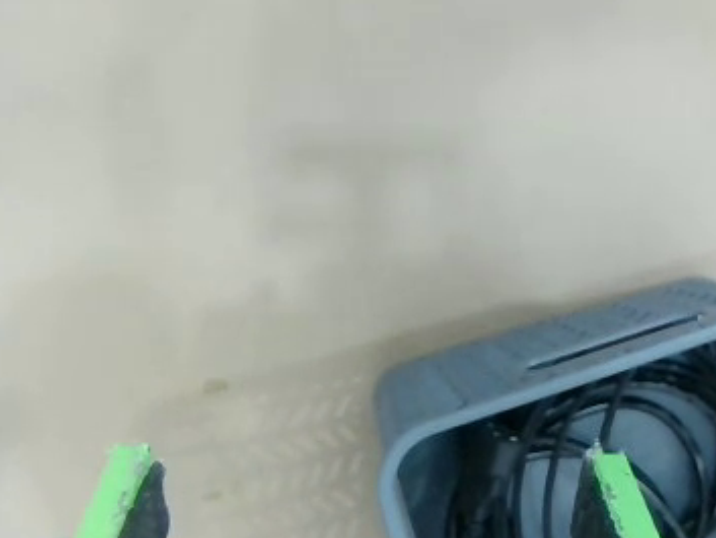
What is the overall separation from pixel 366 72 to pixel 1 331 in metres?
0.23

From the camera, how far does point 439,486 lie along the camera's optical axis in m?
0.37

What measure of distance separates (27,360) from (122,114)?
134 mm

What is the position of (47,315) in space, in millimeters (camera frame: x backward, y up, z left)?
(-356, -24, 159)

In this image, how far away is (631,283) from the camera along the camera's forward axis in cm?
37.5

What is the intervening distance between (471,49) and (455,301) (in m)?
0.13

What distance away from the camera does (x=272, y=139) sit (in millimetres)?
355

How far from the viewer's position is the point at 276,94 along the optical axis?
13.91 inches

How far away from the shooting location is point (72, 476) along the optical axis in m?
0.36

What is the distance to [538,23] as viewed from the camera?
0.36m

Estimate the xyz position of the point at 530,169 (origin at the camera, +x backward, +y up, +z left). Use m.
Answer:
(-0.365, 0.050, -0.087)

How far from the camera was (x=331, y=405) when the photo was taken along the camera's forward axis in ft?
1.21

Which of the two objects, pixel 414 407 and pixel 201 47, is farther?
pixel 201 47

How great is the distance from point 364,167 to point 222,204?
72mm

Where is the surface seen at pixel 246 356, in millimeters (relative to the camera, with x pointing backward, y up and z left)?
(-364, -43, 56)

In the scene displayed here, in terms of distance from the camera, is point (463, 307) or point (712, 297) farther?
point (463, 307)

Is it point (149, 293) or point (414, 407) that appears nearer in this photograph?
point (414, 407)

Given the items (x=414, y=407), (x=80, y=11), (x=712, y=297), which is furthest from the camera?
(x=80, y=11)

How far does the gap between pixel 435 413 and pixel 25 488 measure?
0.799 ft

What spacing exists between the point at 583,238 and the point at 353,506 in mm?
184

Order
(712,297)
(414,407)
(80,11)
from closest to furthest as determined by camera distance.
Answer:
1. (414,407)
2. (712,297)
3. (80,11)

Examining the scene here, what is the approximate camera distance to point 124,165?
352 mm

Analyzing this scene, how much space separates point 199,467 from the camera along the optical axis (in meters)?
0.37
